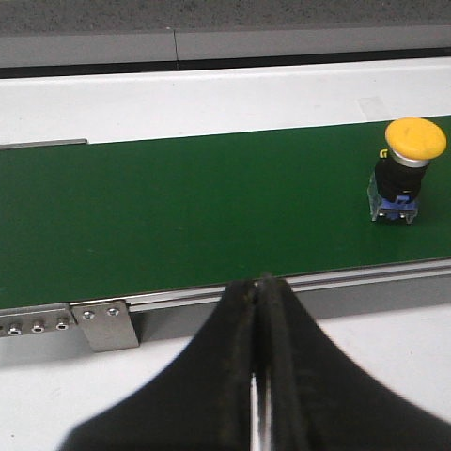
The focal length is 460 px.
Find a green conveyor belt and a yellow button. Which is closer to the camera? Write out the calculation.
Green conveyor belt: at (91, 221), depth ≈ 33.7 cm
Yellow button: at (412, 136), depth ≈ 29.6 cm
Depths: 29.6 < 33.7
Closer: yellow button
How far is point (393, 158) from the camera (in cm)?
30.6
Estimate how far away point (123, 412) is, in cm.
6.2
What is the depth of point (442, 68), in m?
0.604
